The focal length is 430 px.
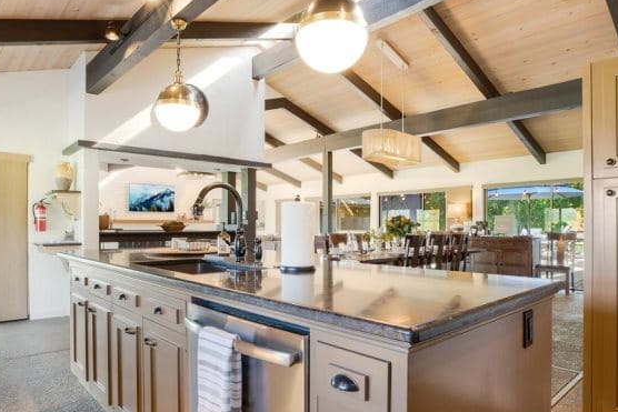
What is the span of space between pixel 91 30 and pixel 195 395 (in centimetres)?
386

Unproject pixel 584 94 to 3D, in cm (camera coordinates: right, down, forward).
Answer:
(149, -60, 248)

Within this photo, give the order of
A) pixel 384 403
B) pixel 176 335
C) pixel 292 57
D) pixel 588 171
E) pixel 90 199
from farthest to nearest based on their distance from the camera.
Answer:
pixel 292 57, pixel 90 199, pixel 588 171, pixel 176 335, pixel 384 403

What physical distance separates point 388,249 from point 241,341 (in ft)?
14.6

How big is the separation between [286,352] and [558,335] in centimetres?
429

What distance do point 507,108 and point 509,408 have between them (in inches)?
228

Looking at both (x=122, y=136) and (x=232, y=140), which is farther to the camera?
(x=232, y=140)

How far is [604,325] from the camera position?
237 cm

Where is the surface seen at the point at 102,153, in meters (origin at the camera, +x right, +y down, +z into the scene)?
(-2.46, -0.62, 4.90)

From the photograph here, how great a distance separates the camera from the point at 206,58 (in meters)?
5.77

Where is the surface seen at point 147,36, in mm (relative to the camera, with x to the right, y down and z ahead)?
(-1427, -1488, 3674)

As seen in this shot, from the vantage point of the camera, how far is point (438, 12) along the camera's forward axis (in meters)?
5.28

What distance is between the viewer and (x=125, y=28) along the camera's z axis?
13.1 feet

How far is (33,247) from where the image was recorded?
5017mm

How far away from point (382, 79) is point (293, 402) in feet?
21.2

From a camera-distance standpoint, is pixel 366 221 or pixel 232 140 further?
pixel 366 221

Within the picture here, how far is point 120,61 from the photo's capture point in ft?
13.2

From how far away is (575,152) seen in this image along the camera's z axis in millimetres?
7977

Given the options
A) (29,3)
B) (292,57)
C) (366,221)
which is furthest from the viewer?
(366,221)

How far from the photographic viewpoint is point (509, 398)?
135 centimetres

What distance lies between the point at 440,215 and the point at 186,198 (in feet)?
20.4

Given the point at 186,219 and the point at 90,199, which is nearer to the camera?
the point at 90,199

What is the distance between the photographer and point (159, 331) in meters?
1.77
